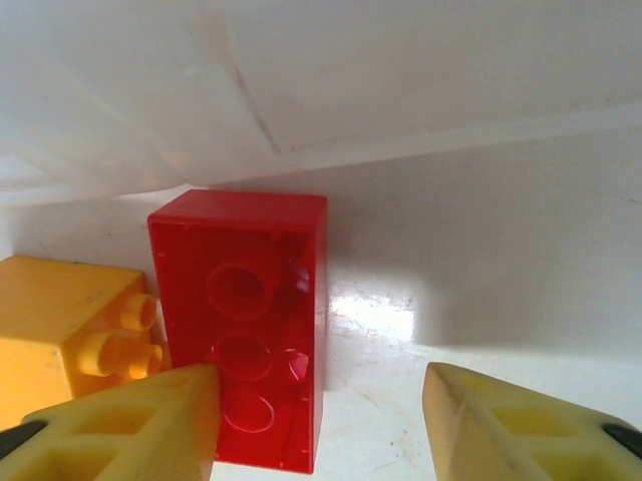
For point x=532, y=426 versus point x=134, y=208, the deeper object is point x=134, y=208.
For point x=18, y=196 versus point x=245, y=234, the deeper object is point x=18, y=196.
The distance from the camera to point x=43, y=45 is 3.3 in.
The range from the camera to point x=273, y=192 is 3.6 in.
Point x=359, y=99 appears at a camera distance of 3.2 in.
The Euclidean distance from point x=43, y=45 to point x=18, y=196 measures 1.5 in.
